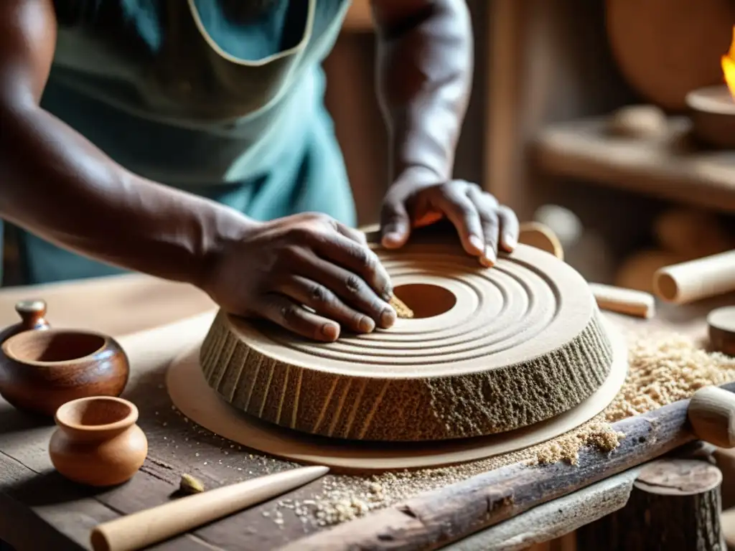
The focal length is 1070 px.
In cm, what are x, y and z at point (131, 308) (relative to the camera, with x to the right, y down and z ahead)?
(-48, 7, 216)

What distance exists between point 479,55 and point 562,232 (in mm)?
593

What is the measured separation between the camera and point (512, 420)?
126cm

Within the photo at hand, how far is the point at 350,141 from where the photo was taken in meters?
3.43

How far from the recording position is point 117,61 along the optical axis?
67.8 inches

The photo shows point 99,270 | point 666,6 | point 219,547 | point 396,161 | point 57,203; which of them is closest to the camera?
point 219,547

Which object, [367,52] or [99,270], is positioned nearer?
[99,270]

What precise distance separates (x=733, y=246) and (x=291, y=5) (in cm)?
161

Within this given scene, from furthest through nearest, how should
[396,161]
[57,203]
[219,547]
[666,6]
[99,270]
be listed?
[666,6], [99,270], [396,161], [57,203], [219,547]

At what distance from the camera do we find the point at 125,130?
1910 mm

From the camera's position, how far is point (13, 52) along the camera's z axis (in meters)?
1.37

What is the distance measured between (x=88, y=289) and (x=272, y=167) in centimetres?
44

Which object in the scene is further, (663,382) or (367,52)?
(367,52)

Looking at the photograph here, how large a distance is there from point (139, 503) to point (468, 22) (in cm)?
124

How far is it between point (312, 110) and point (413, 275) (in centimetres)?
75

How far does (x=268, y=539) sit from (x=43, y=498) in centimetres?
28

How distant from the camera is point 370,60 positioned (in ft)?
11.1

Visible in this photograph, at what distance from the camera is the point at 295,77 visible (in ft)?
6.40

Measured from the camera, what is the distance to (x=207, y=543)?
3.56 ft

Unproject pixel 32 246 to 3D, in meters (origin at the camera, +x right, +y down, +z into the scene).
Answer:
(-0.67, -0.06, 2.14)

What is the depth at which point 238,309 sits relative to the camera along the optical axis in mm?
1379

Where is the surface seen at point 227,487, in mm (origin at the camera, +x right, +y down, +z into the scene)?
(-152, 229, 1155)

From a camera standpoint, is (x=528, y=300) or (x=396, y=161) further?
(x=396, y=161)
